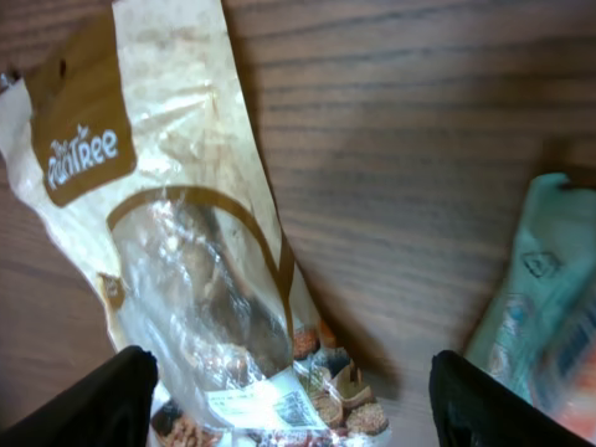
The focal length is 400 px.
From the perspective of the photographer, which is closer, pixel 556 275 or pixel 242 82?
pixel 556 275

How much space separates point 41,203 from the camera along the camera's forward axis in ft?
0.640

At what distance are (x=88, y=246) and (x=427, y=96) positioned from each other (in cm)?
16.5

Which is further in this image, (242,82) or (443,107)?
(242,82)

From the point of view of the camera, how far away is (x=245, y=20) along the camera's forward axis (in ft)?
0.477

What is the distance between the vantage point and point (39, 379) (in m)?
0.343

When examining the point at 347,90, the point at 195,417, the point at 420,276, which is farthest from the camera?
the point at 195,417

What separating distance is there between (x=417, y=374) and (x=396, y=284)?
0.165 ft

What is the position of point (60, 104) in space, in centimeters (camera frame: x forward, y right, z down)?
(17.0, -10.1, -5.0)

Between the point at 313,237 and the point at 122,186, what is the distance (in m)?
0.082

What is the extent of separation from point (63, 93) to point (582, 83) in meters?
0.190

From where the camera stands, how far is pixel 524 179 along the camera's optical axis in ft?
0.442

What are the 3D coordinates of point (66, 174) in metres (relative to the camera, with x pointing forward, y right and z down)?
(0.175, -0.101, -0.021)

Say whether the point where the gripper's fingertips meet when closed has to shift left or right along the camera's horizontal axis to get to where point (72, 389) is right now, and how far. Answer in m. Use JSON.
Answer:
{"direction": "left", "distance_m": 0.040}

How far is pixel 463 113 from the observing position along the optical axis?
133 millimetres

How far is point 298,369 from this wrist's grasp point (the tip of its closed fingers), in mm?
82

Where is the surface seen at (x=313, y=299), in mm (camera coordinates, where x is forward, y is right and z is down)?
(191, 7, 36)

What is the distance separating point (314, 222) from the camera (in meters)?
0.173

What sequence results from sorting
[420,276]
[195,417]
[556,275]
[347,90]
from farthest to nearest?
[195,417] > [420,276] > [347,90] > [556,275]

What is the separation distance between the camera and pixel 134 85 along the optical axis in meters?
0.152

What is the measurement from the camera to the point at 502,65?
0.403 ft

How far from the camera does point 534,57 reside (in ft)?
0.390

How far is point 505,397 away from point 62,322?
0.300m

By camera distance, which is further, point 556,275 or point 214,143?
point 214,143

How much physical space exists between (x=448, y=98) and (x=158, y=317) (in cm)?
14.7

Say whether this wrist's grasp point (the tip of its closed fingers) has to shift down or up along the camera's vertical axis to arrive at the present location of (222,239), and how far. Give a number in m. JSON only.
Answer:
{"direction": "up", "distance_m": 0.028}

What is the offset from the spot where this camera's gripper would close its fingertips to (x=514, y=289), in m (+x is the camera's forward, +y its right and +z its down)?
(0.033, 0.069, -0.013)
